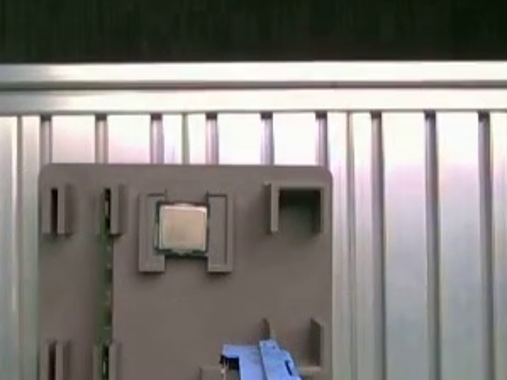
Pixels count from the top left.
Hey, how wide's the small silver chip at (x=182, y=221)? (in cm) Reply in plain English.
In reality, the small silver chip at (x=182, y=221) is 3.4 cm wide.

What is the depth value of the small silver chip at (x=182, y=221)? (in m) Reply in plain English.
From where the picture was taken, the small silver chip at (x=182, y=221) is about 0.458 m away.

